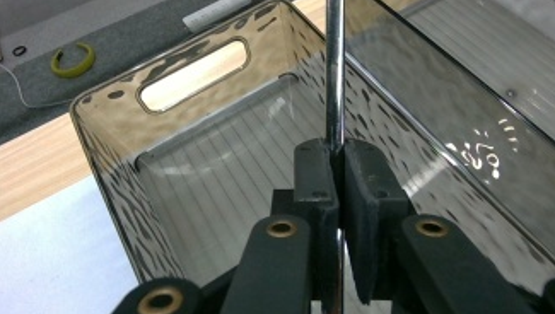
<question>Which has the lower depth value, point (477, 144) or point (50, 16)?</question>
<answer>Point (477, 144).</answer>
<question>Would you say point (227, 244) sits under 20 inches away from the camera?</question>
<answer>Yes.</answer>
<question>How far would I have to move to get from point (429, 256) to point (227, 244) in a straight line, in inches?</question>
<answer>~8.0 inches.</answer>
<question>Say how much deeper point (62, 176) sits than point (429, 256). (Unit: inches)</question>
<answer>~10.4 inches.</answer>
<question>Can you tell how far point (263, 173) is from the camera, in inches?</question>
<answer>~10.7 inches.</answer>
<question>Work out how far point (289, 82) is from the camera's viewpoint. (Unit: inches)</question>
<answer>~12.2 inches.</answer>
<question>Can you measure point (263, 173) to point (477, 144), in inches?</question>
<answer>~5.7 inches.</answer>
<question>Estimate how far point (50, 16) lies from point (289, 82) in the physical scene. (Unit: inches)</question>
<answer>~62.9 inches.</answer>
